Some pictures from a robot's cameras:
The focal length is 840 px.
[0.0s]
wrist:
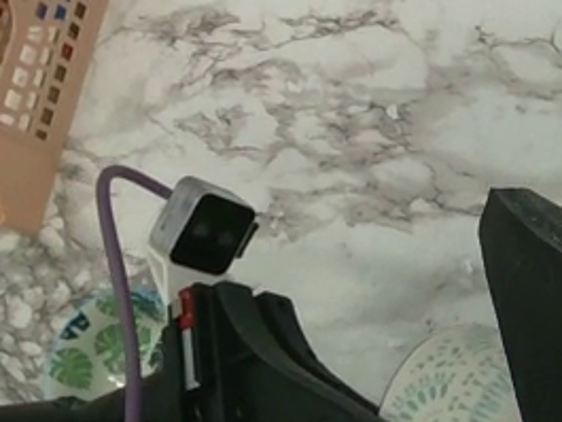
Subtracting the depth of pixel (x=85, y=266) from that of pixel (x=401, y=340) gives -0.15 m.
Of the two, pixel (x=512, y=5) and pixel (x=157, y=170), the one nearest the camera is pixel (x=512, y=5).
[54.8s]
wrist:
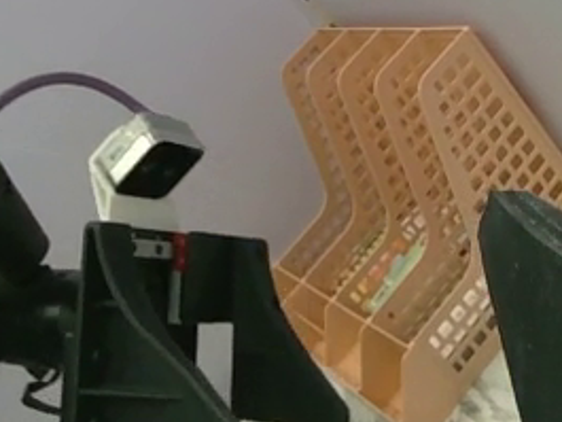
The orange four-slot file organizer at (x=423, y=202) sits 0.90 m from the camera.
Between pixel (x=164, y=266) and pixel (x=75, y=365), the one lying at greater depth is pixel (x=164, y=266).
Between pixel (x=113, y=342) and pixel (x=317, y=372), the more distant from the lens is pixel (x=317, y=372).
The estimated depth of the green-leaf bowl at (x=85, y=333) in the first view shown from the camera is 0.62 m.
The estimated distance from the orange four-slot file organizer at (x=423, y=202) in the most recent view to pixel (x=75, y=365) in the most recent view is 0.58 m.
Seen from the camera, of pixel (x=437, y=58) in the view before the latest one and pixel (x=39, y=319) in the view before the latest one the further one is pixel (x=39, y=319) in the view before the latest one.
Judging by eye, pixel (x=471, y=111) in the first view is 0.56 m from the camera.
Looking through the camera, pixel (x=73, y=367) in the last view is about 0.38 m away.
